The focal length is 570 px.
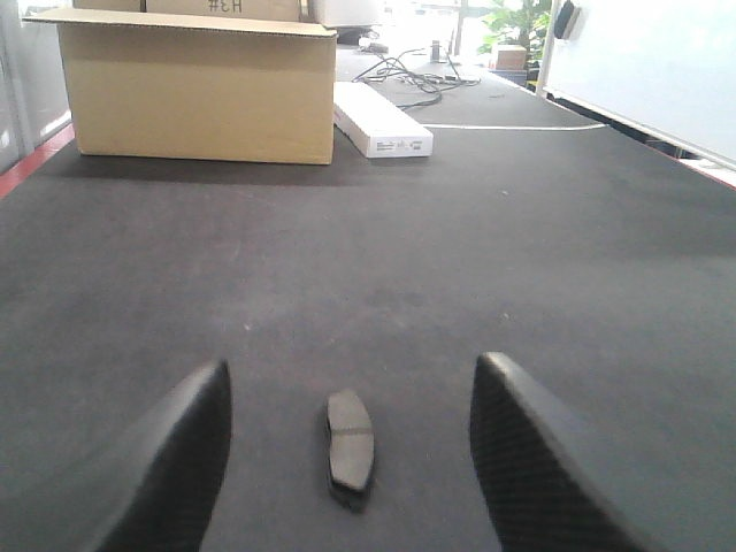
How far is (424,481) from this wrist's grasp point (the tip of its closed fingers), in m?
0.32

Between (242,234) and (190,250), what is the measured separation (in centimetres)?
7.9

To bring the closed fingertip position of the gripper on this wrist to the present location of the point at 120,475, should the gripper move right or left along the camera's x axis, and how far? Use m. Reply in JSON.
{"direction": "left", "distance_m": 0.031}

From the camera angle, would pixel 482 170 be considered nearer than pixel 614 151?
Yes

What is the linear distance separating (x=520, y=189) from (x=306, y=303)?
1.799ft

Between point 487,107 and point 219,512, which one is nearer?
point 219,512

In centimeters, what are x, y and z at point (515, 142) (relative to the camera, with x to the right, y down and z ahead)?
(36.7, -25.2, 131.4)

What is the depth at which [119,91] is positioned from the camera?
3.206 ft

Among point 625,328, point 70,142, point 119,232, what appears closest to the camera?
point 625,328

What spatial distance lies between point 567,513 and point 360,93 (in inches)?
56.76

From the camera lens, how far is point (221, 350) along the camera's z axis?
1.748 feet

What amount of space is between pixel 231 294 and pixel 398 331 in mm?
189

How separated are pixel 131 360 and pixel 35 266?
23.4 cm

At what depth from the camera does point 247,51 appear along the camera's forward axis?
0.96 m

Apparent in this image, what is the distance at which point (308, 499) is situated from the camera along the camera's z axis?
1.277ft

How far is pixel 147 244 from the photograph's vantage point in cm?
72.7

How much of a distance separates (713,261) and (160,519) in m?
0.87

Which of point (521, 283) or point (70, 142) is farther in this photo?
point (70, 142)

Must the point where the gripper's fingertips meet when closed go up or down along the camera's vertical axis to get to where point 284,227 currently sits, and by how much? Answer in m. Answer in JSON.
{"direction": "up", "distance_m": 0.064}

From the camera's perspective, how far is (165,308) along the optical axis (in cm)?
59.2

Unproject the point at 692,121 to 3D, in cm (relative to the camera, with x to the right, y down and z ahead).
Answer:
(73.2, -28.3, 124.9)

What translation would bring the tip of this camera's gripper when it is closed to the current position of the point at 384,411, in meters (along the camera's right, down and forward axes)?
(0.023, 0.103, 0.351)

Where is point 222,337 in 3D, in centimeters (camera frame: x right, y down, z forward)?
(-13.0, 8.4, 55.3)

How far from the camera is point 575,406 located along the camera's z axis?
0.49 m

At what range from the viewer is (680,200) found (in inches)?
39.58

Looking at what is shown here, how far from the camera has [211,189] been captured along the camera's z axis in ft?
3.01

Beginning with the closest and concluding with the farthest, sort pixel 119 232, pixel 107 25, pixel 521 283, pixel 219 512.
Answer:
1. pixel 219 512
2. pixel 521 283
3. pixel 119 232
4. pixel 107 25
